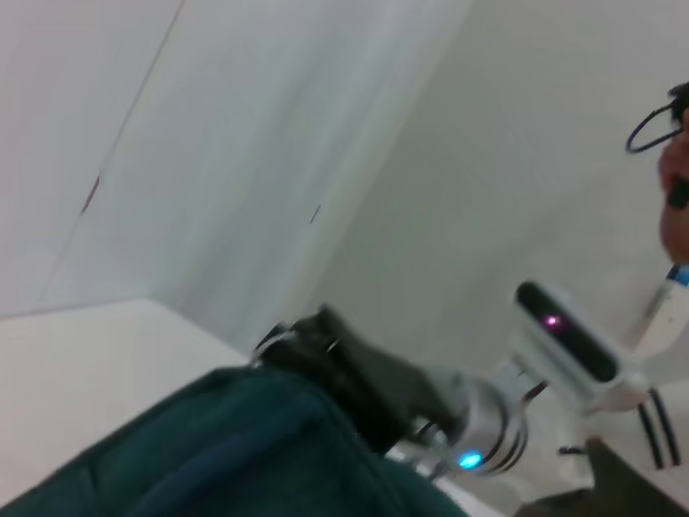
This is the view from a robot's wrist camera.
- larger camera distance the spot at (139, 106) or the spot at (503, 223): the spot at (503, 223)
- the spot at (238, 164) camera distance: 932 millimeters
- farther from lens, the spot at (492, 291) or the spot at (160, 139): the spot at (492, 291)
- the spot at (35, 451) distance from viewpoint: 513 millimeters
